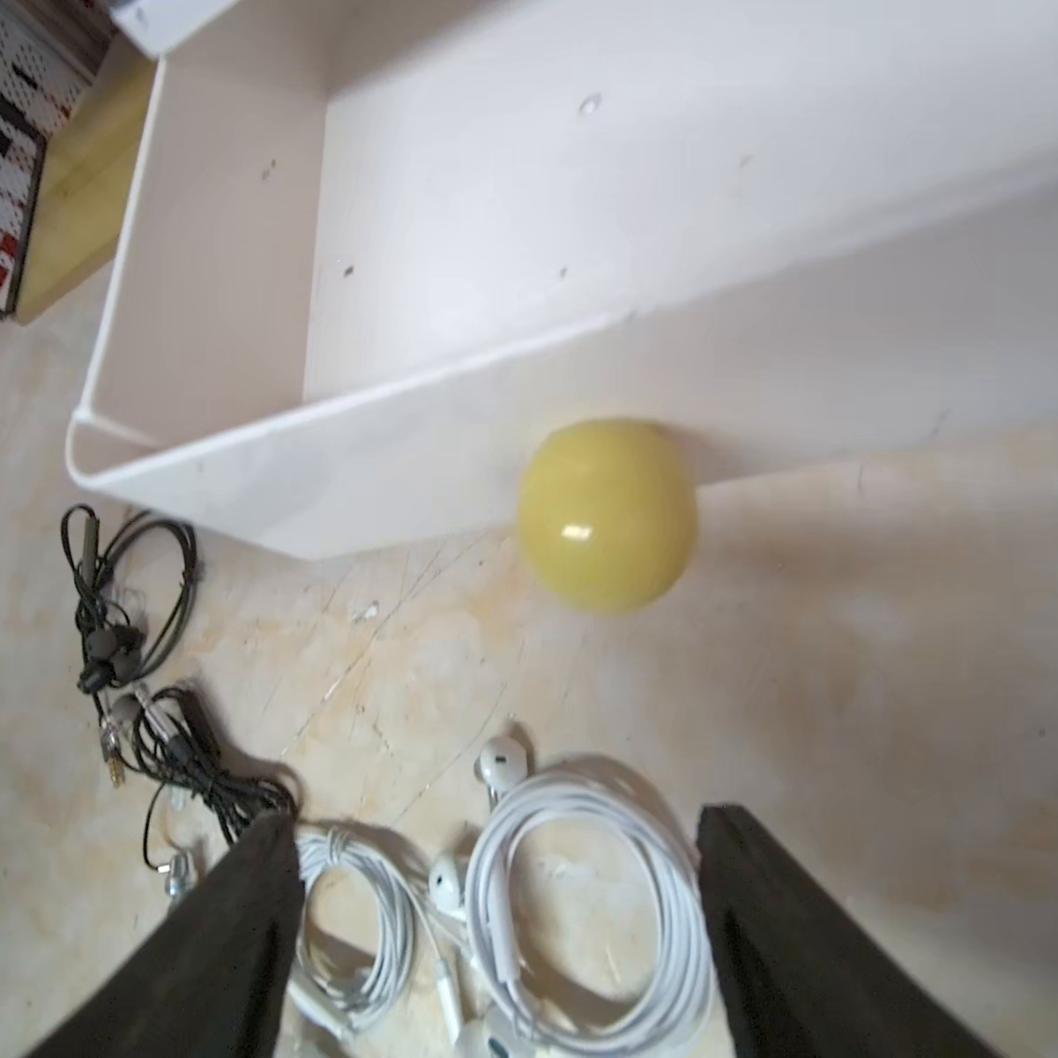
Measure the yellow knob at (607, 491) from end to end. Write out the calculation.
True size ~ 2.8 cm
Opposite edges: (607, 420), (607, 613)
Apparent size = 613 - 420 = 193 px
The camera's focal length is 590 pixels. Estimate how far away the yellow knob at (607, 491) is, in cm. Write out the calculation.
Depth = focal length * true size / apparent size = 590 * 2.8 / 193 = 8.6 cm
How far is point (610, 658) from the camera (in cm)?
19.1
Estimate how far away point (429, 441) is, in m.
0.10
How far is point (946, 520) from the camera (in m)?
0.16
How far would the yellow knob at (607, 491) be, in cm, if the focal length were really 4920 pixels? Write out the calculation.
Depth = focal length * true size / apparent size = 4920 * 2.8 / 193 = 71.4 cm
